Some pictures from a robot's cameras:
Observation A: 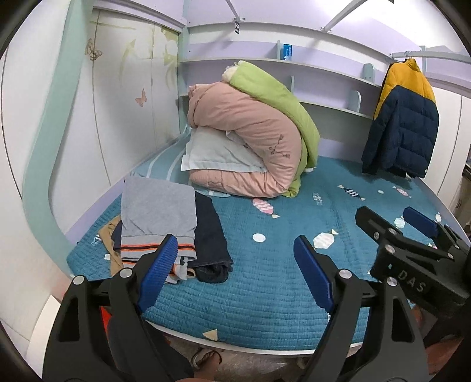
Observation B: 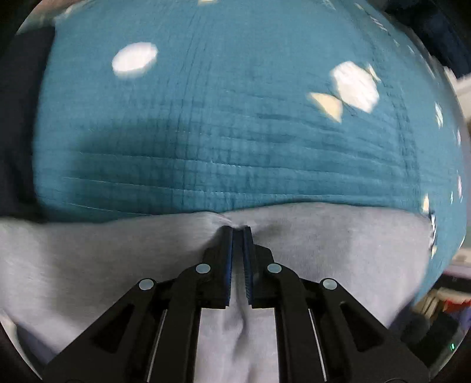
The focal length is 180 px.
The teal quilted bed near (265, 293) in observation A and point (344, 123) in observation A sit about 119.9 centimetres from each other.
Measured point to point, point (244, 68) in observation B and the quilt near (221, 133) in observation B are 7.3 centimetres apart.
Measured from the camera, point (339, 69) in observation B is 16.3 centimetres away.
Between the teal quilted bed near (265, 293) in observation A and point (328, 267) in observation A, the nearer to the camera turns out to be point (328, 267) in observation A.
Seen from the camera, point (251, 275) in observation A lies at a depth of 46.2 centimetres.
